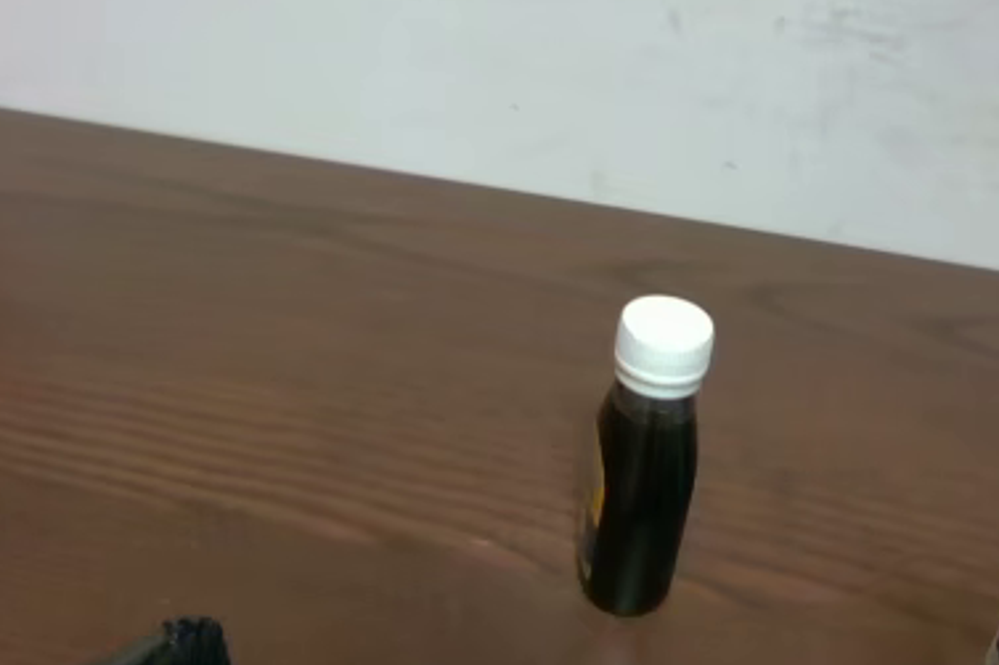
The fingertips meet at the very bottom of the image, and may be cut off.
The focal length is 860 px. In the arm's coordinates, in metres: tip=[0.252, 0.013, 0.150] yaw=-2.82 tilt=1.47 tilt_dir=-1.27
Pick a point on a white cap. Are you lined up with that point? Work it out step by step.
White cap: pixel (663, 345)
Where the gripper would land if lowered straight down: below the image
Gap right in the image: about 0.022 m
Gap up in the image: about 0.157 m
Image right, in the arm's axes = (cos(yaw), sin(yaw)) = (cos(-2.82), sin(-2.82)) = (-0.949, -0.316)
Image up, in the arm's axes = (-sin(yaw), cos(yaw)) = (0.316, -0.949)
Move = gap right * image right + gap up * image up = 0.022 * (-0.949, -0.316) + 0.157 * (0.316, -0.949) = (0.029, -0.156) m
Target = tip + move = (0.252, 0.013) + (0.029, -0.156) = (0.281, -0.143) m
Distance to move = sqrt(0.029^2 + (-0.156)^2) = 0.159 m
Lined up (within 0.02 m)? 0.159 >= 0.02, so no
